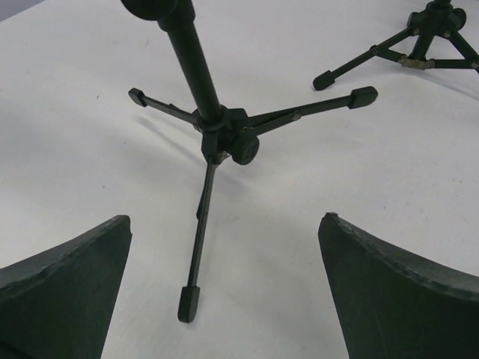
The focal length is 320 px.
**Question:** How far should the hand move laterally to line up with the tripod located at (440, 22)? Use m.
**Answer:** 0.199 meters to the right

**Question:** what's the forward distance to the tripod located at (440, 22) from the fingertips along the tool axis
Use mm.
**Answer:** ~223 millimeters

